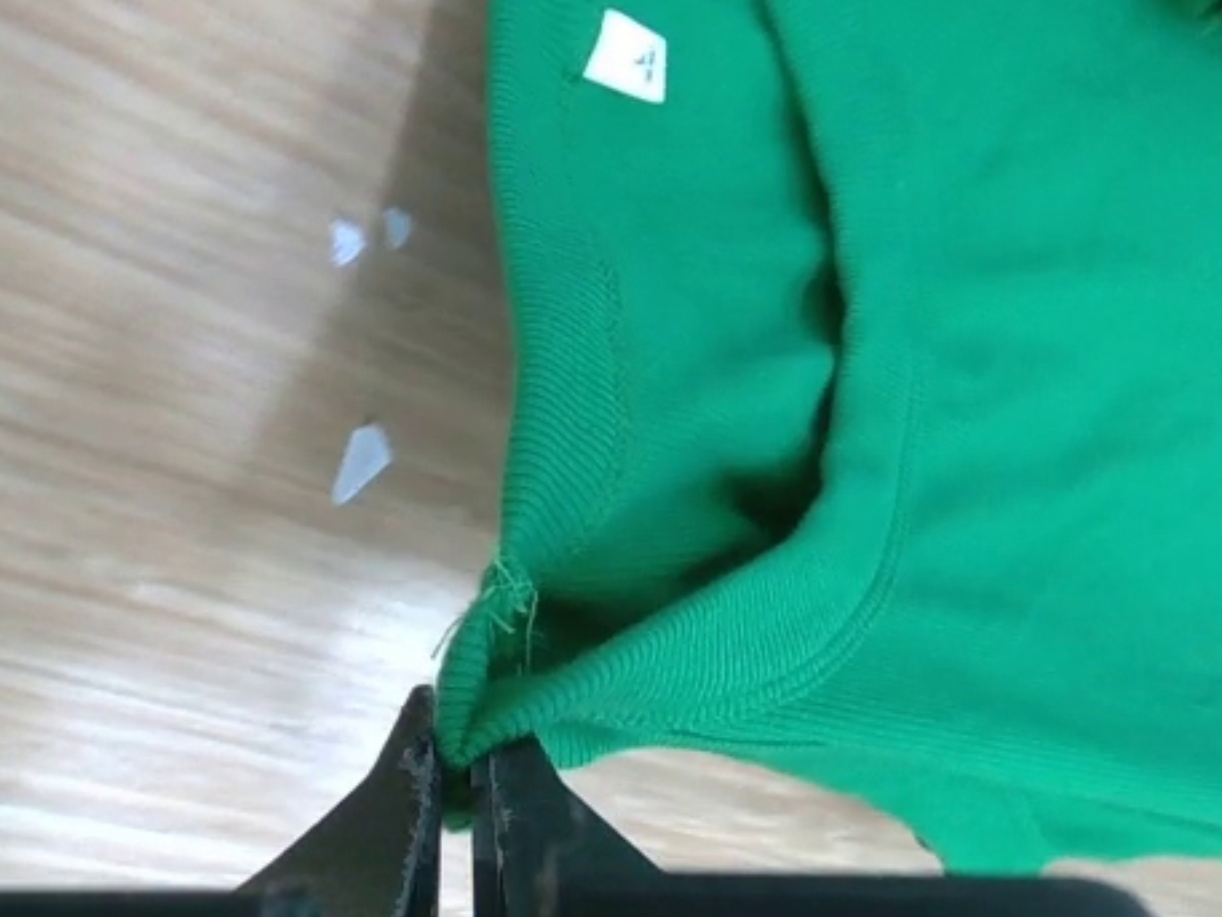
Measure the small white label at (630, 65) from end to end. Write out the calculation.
True size ≈ 1.3 cm
Edge pixels: (621, 93), (644, 27)
Size in the image = √((644 - 621)² + (93 - 27)²) = 70 px
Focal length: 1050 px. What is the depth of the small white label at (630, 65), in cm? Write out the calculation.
Depth = focal length · true size / size in the image = 1050 · 1.3 / 70 = 19.5 cm
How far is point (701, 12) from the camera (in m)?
0.208
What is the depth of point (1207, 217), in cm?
26.2
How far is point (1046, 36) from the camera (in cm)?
23.4
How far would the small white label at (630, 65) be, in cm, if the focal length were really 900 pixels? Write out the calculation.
Depth = focal length · true size / size in the image = 900 · 1.3 / 70 = 16.7 cm
